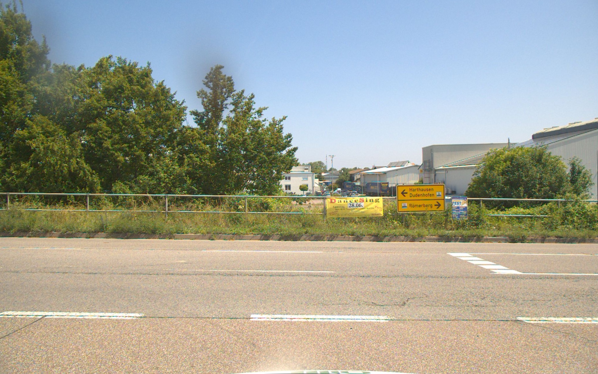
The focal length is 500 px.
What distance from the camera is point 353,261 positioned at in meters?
10.7

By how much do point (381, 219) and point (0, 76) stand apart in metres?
16.7

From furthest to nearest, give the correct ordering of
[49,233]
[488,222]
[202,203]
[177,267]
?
[202,203], [488,222], [49,233], [177,267]

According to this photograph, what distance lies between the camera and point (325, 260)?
1071 cm

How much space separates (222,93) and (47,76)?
337 inches

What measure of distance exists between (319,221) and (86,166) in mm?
9791

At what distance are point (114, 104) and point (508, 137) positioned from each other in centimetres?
5116

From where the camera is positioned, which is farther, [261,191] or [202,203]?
[261,191]

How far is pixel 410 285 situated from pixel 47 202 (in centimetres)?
1831

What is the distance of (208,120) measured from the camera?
72.8 ft

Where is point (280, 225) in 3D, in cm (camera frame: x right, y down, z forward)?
(-86, 145, 1866)

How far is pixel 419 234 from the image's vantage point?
1609 cm

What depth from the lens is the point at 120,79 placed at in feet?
71.4

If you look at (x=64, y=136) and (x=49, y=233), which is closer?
(x=49, y=233)

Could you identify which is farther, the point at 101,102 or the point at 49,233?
the point at 101,102

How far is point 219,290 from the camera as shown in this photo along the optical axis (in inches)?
289

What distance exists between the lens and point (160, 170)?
806 inches

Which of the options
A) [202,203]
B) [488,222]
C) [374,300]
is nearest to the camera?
[374,300]

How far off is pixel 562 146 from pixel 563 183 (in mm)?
25773

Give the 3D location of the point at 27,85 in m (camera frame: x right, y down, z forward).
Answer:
(-12.71, -4.31, 23.12)

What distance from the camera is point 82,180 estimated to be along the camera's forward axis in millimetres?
20631

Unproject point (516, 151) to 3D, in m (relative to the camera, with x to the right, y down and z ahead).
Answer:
(13.45, -1.96, 31.80)

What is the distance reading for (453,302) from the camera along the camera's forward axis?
683cm
